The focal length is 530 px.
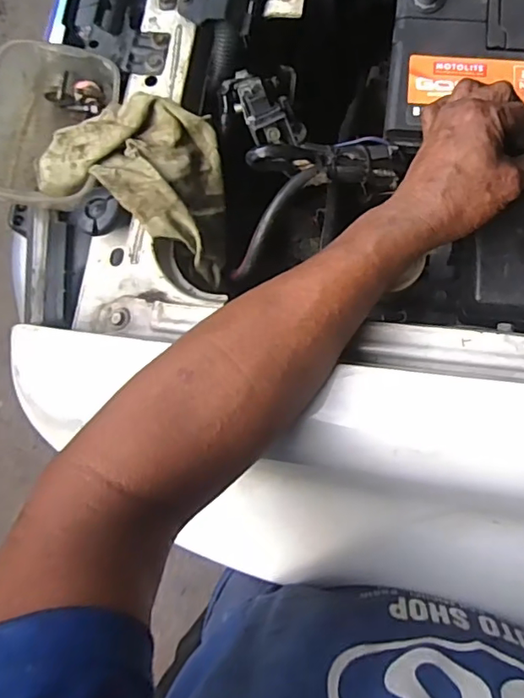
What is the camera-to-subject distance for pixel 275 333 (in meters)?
0.297

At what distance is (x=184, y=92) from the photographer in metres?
0.448

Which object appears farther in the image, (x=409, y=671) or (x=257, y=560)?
(x=257, y=560)

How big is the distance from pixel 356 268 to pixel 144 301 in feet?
0.627

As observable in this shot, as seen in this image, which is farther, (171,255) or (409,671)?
(171,255)

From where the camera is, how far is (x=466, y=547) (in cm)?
37.1

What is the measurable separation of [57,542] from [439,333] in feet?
0.780

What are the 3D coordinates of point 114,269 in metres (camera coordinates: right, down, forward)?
(-0.116, -0.070, 0.453)

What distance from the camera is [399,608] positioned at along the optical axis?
1.156 feet

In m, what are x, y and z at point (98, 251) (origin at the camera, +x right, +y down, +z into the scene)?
(-0.133, -0.087, 0.467)

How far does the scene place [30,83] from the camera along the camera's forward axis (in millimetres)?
502

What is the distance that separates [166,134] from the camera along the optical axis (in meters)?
0.440

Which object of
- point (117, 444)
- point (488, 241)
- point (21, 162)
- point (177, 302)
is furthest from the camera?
point (21, 162)

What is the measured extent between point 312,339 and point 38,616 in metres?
0.165

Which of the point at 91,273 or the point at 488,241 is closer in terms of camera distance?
the point at 488,241

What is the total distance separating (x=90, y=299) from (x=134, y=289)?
39 mm

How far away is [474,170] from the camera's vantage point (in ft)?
1.012

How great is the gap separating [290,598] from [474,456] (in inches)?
5.99

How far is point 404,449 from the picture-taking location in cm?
32.7

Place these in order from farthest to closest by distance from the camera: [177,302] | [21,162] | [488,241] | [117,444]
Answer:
[21,162]
[177,302]
[488,241]
[117,444]

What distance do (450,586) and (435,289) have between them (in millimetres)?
215

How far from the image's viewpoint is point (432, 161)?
1.057 ft

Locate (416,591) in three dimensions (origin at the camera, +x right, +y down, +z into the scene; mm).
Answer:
(109, 161, 385)
